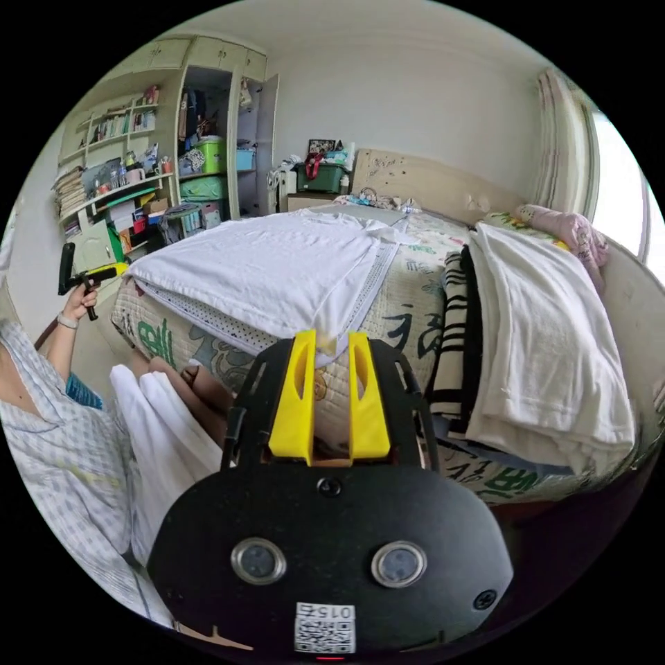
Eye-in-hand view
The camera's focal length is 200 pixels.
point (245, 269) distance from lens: 15.9 inches.
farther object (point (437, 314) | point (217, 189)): Point (217, 189).
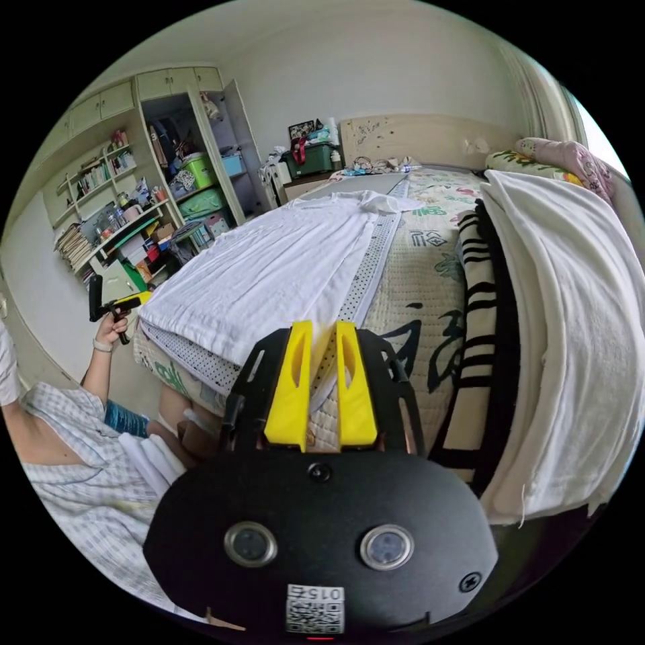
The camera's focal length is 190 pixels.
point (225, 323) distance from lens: 12.4 inches.
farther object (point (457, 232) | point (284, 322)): Point (457, 232).
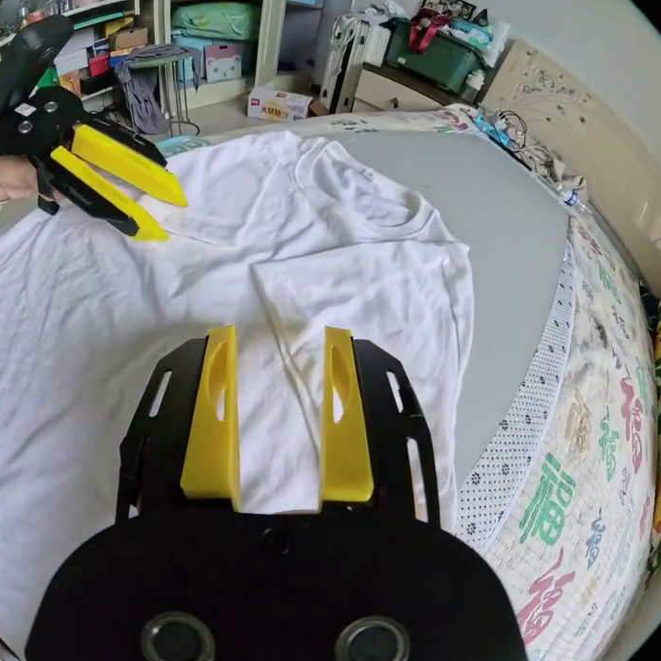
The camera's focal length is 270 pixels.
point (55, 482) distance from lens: 5.1 inches.
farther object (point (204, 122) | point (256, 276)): Point (204, 122).
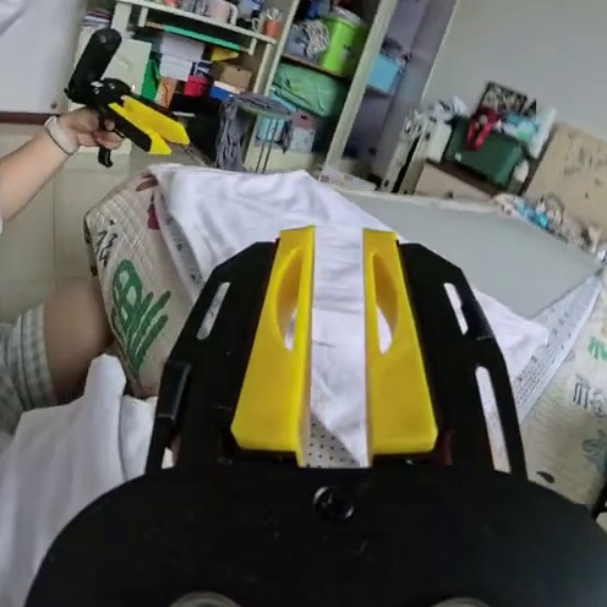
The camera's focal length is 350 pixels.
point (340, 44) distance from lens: 104.9 inches.
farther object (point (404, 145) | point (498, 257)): Point (404, 145).
